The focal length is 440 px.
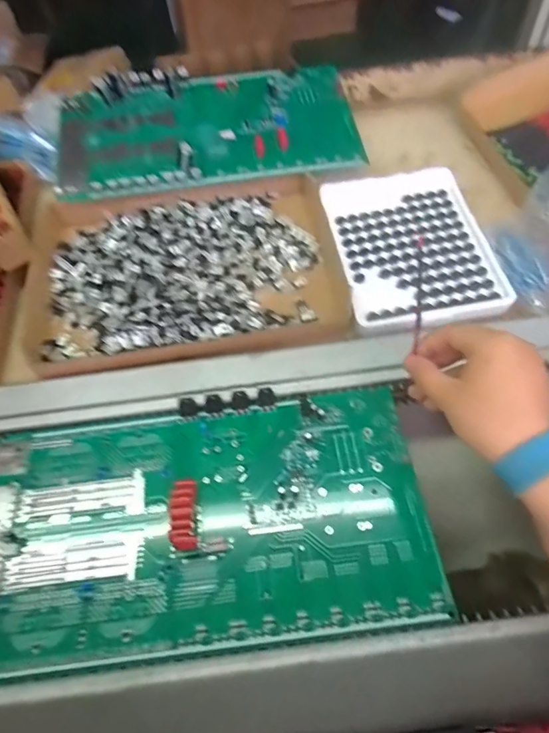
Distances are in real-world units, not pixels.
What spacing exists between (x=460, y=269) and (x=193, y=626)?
0.402 m

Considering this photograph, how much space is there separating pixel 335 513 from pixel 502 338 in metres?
0.175

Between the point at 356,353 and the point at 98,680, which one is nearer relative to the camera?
the point at 98,680

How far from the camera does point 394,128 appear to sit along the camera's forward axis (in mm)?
579

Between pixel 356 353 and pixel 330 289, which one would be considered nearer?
pixel 356 353

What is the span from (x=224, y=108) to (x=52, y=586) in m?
0.567

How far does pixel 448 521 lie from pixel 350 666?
7.47 inches

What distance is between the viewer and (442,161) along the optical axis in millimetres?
551

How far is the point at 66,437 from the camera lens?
0.390 metres

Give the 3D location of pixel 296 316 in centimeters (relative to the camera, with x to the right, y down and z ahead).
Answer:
(2.3, -5.1, 44.1)

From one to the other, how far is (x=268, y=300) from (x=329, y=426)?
155 millimetres

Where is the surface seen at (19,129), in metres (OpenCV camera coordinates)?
(-0.341, -0.317, 0.583)

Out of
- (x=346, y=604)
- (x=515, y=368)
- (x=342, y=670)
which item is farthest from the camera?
(x=346, y=604)

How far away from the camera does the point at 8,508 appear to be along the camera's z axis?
35.6 centimetres

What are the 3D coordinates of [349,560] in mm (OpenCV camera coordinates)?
(55, 141, 318)

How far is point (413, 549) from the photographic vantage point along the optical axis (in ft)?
1.040

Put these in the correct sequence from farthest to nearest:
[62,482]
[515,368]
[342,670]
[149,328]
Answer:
[149,328], [62,482], [342,670], [515,368]

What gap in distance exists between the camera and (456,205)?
49.0 centimetres

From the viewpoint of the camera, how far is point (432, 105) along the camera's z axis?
588 mm

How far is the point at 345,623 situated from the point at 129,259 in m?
0.399

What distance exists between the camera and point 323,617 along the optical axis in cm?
29.7

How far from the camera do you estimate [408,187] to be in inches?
20.08

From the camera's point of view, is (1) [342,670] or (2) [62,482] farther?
(2) [62,482]
